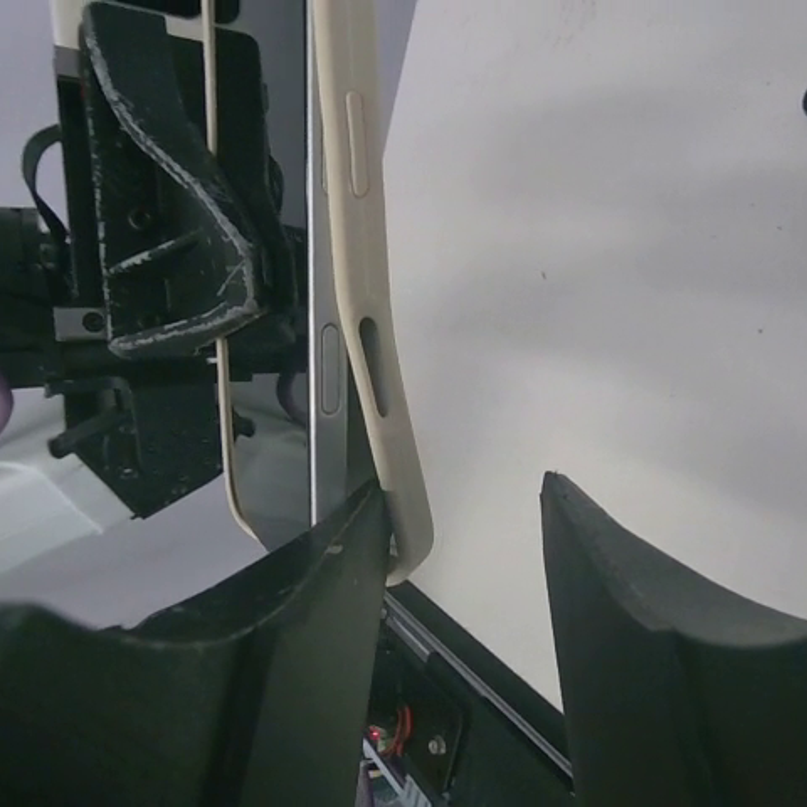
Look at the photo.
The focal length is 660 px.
Operator question: is the white phone case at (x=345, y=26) to the gripper's left in this view?
[a] Yes
[b] No
=> a
Going 20 mm along the direction the fingers point: short of the white phone case still?
[a] No
[b] Yes
=> b
